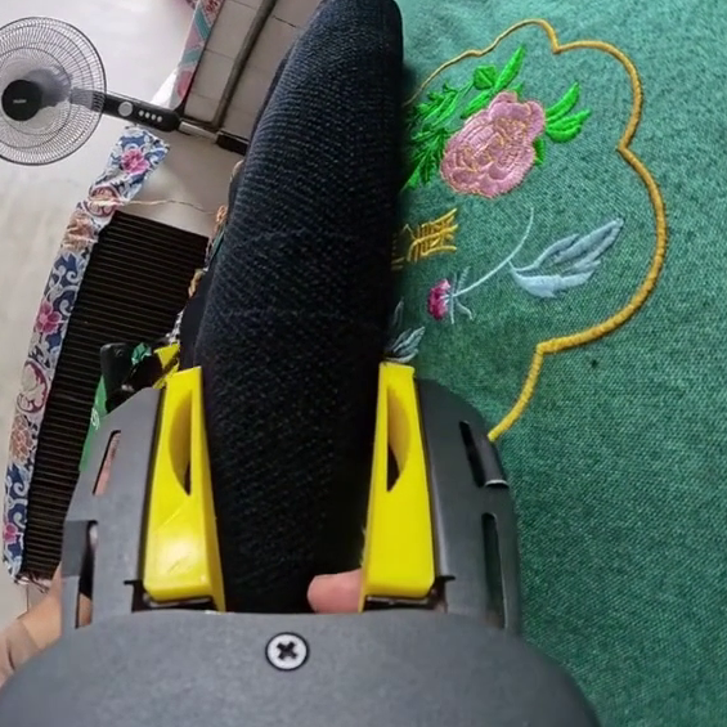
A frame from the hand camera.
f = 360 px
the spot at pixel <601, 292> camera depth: 10.8 cm
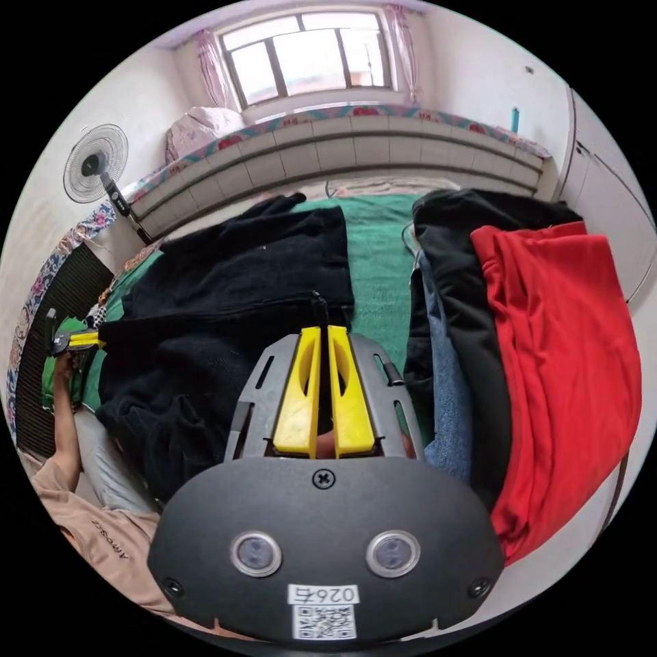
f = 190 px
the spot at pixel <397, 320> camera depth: 35.1 cm
